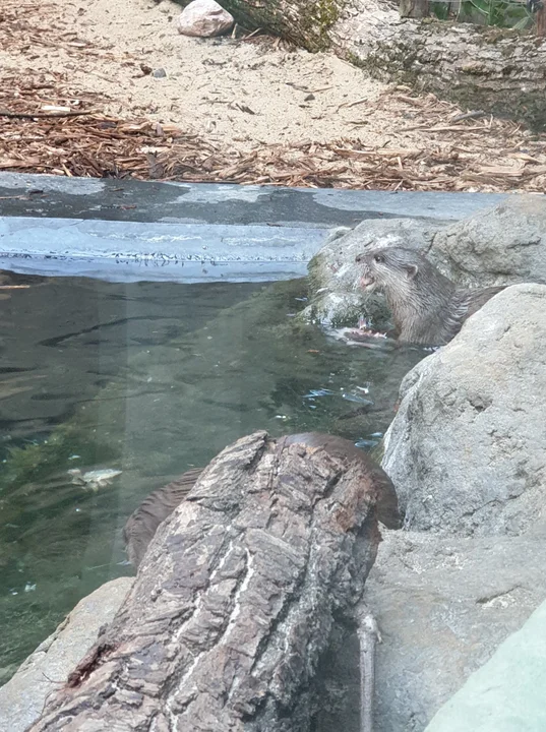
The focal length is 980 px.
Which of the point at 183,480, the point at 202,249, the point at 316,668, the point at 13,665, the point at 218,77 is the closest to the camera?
the point at 316,668

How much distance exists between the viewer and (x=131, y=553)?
2918 mm

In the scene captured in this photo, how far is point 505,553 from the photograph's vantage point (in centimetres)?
212

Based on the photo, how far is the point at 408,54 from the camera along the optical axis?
349 inches

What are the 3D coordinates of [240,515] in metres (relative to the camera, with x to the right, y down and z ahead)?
(-0.06, 0.27, 1.76)

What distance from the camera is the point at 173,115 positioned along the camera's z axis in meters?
8.34

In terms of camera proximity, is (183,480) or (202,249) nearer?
(183,480)

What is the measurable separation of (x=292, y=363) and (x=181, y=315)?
81cm

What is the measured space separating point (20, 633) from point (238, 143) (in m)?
5.76

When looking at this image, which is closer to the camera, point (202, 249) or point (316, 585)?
point (316, 585)

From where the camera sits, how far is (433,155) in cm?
767

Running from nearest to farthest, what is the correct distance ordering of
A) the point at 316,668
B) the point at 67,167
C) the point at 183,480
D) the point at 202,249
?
the point at 316,668 → the point at 183,480 → the point at 202,249 → the point at 67,167

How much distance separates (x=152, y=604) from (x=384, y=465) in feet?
5.90

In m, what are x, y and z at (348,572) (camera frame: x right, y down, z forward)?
(0.14, 0.38, 1.82)

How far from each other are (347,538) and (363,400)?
2.43m

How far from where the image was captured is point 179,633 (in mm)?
1519

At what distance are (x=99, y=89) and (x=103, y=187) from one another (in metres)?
2.62

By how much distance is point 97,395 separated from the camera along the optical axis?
163 inches

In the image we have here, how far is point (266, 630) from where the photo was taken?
155 cm

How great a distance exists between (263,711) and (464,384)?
61.0 inches

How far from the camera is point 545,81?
819 cm

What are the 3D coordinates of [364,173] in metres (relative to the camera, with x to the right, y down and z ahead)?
(0.67, -1.42, 7.24)
